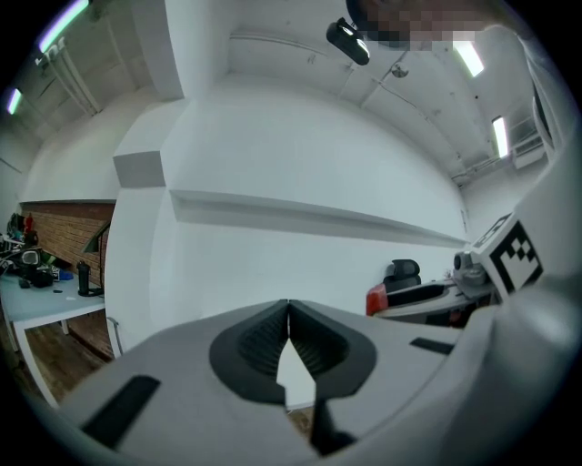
At what distance from the camera does point [318, 347] appear?
a. 0.071 metres
b. 0.110 metres
c. 0.170 metres
d. 0.046 metres
Answer:
a.
At what distance from the camera does point [357, 325] appear?
a. 0.101 metres
b. 0.064 metres
Answer:
b.
At what distance from the camera does point [245, 263] appear?
a. 0.819 metres
b. 0.580 metres
Answer:
a.
At what distance from the camera does point [364, 249] appear?
a. 1.059 metres
b. 2.210 metres
c. 0.508 metres
Answer:
a.
At what distance from the camera does point [329, 239] appear?
a. 0.236 metres
b. 2.032 metres
c. 0.484 metres
d. 0.992 metres
Answer:
d.
At what distance from the camera does point [207, 167] appear?
a. 0.421 metres
b. 0.706 metres
Answer:
b.
Depth to point [279, 141], please.
a. 0.201 metres
b. 0.861 metres
c. 0.416 metres
Answer:
b.
What's the straight distance from point [245, 263] over to point [279, 141]?
a. 0.563 metres
b. 1.314 metres
c. 0.860 metres
Answer:
c.
